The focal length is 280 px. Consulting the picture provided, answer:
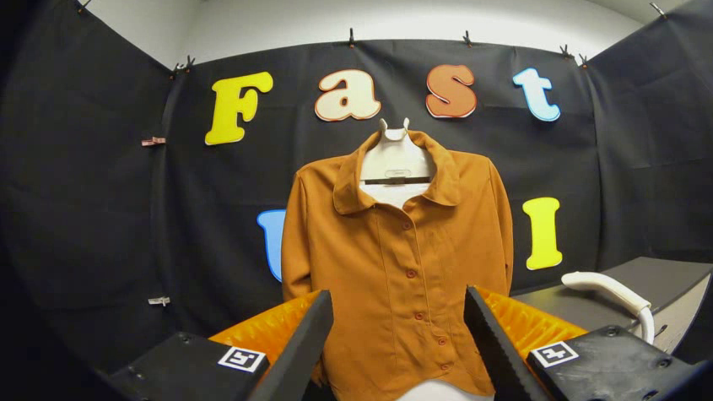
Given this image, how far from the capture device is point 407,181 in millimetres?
491

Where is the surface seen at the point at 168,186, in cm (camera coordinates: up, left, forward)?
(3.9, 70.4, 85.2)

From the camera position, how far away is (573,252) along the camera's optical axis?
87.6 centimetres

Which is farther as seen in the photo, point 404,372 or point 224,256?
point 224,256

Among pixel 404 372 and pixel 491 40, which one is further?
pixel 491 40

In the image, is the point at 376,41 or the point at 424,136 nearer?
the point at 424,136

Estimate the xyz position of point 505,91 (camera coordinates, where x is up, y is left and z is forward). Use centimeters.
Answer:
(49.4, -58.6, 90.3)

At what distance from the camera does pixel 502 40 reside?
1.007m

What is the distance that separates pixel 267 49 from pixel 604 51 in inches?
66.98

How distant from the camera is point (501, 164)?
0.905m

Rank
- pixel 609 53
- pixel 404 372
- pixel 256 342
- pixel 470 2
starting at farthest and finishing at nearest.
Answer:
1. pixel 470 2
2. pixel 609 53
3. pixel 404 372
4. pixel 256 342

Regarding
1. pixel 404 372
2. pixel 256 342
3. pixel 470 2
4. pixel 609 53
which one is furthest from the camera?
pixel 470 2

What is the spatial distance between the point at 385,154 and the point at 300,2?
4.405 ft

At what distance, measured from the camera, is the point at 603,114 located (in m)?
0.866

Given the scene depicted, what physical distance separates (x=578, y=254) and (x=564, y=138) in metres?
0.584

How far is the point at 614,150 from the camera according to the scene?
822 mm

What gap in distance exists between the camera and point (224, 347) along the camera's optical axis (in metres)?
0.076

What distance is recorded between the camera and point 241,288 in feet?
2.749

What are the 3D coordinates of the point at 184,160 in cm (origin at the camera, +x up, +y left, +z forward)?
(14.5, 63.9, 86.4)

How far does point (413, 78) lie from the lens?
0.928 m

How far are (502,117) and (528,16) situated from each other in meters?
1.016

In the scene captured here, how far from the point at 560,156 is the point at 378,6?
48.60 inches

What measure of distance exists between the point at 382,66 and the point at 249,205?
758mm
